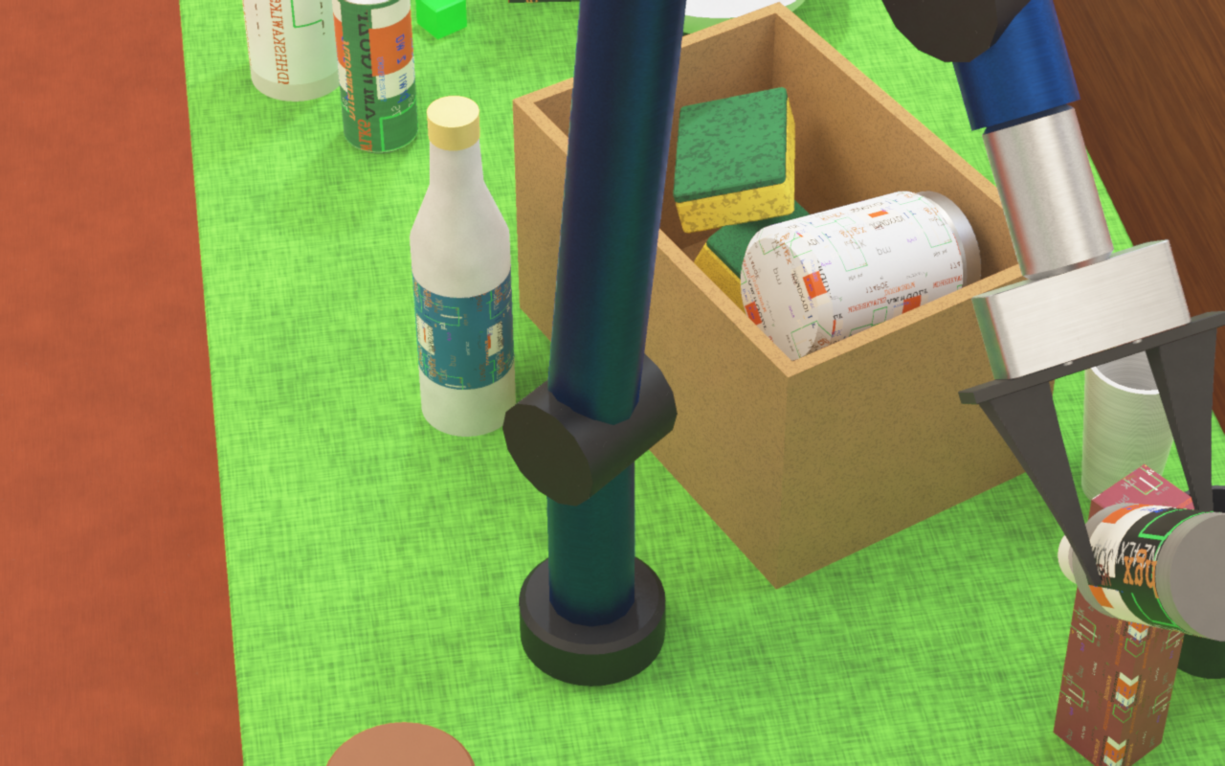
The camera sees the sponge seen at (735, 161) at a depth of 1.7 m.
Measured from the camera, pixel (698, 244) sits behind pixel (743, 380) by 0.3 m.
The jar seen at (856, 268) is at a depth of 1.6 m.
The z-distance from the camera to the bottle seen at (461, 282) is 1.6 m.
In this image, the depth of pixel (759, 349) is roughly 1.5 m.
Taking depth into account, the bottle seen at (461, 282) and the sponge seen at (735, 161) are 0.2 m apart.
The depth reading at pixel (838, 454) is 1.6 m.
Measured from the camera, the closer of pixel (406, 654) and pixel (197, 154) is pixel (406, 654).
